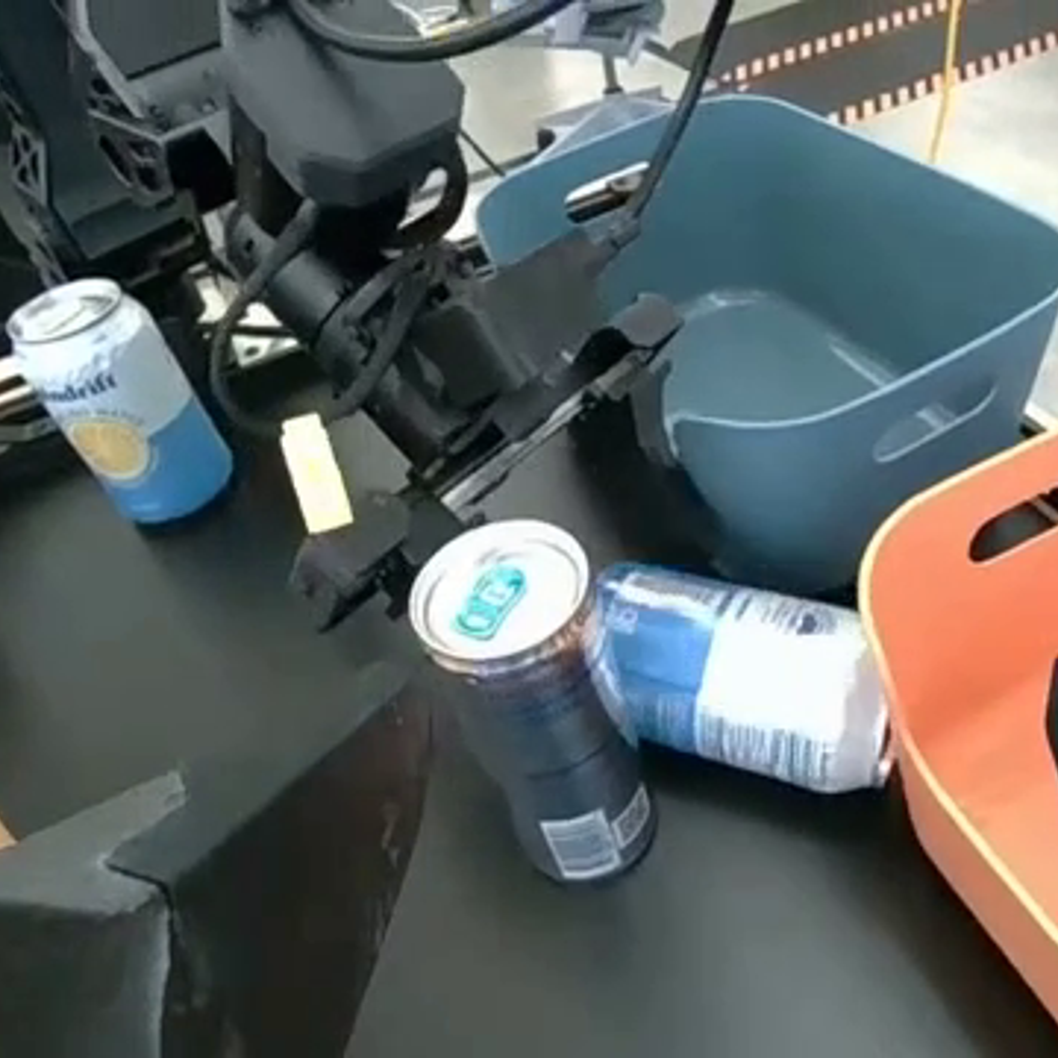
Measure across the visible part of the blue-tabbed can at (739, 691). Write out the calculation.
Real size ≈ 6.2 cm
Edge pixels: (725, 762), (761, 592)
Size in pixels = √((761 − 725)² + (762 − 592)²) = 174 px
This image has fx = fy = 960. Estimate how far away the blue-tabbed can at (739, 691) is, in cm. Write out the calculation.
Distance = focal length × real size / size in pixels = 960 × 6.2 / 174 = 34.2 cm
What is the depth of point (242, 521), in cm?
52.6
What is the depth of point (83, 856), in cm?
6.2
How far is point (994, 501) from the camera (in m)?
0.299
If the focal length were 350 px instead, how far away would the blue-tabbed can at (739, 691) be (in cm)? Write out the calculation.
Distance = focal length × real size / size in pixels = 350 × 6.2 / 174 = 12.5 cm
